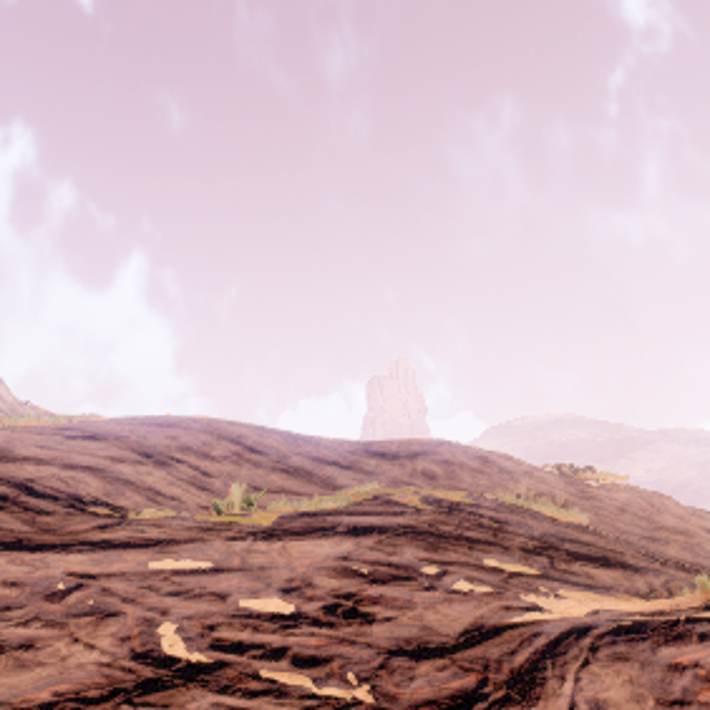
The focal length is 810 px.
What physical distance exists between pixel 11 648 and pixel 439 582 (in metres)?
3.27

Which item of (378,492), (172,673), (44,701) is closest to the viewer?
(44,701)

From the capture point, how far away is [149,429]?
44.0 ft

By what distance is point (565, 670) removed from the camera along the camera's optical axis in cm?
473

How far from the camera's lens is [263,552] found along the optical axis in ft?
23.8

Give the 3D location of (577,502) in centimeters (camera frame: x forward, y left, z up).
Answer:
(1630, -451, -300)

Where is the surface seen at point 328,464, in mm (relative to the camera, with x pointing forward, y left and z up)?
(14055, 450, -1921)

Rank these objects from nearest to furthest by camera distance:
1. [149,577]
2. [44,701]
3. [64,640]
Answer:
[44,701]
[64,640]
[149,577]

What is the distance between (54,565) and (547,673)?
4143mm

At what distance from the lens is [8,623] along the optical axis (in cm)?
571

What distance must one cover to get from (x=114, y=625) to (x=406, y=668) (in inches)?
82.3

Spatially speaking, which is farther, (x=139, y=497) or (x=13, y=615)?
(x=139, y=497)

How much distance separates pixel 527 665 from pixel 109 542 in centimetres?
434

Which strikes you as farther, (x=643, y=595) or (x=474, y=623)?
(x=643, y=595)

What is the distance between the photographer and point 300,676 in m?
4.97

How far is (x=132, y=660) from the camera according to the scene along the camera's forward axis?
519cm

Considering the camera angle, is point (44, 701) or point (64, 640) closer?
point (44, 701)

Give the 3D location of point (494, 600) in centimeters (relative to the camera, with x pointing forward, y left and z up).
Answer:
(638, -111, -194)

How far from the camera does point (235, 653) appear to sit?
17.4 feet

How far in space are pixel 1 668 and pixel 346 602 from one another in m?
2.39

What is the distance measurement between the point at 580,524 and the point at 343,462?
15.1 ft

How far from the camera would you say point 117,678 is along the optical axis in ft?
16.2

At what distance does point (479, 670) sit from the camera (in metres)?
4.92
